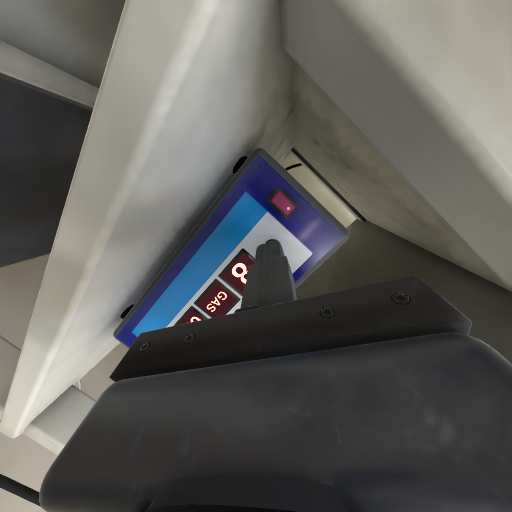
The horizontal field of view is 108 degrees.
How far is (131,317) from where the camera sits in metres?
0.222

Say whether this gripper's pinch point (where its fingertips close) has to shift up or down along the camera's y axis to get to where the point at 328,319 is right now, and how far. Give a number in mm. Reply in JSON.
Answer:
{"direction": "down", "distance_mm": 22}

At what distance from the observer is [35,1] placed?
198mm

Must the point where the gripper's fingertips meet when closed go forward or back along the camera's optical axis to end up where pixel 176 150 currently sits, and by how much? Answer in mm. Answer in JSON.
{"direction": "back", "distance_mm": 60}

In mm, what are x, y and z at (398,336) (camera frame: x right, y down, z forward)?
(36, 20, 46)

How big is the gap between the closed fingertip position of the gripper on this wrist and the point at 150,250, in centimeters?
10.8

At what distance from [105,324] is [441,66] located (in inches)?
12.56

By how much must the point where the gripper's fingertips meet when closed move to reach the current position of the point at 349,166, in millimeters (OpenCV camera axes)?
(99, -104, 63)

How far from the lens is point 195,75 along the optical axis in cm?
7.2

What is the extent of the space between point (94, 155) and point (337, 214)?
2.696 ft

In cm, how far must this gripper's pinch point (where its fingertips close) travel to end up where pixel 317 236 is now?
5.6

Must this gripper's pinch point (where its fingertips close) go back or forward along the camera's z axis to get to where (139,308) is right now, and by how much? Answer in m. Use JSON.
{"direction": "forward", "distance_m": 0.063}

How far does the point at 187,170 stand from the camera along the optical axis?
11.8 centimetres

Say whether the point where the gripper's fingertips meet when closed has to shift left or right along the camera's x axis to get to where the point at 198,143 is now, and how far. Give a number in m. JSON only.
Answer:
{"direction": "left", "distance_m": 0.046}

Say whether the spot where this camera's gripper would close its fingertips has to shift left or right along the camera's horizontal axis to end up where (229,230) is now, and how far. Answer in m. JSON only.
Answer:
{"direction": "left", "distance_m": 0.040}

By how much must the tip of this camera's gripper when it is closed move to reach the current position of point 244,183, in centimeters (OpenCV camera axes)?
(-2.4, -6.6, 1.8)

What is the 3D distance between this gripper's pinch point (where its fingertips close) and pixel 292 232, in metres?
0.040

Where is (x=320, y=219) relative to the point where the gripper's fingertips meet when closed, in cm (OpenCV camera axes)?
(4.9, -3.2, 2.1)

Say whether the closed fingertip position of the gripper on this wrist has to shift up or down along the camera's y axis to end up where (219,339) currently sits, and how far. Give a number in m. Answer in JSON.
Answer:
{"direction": "down", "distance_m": 0.032}

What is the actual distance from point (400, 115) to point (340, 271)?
341mm
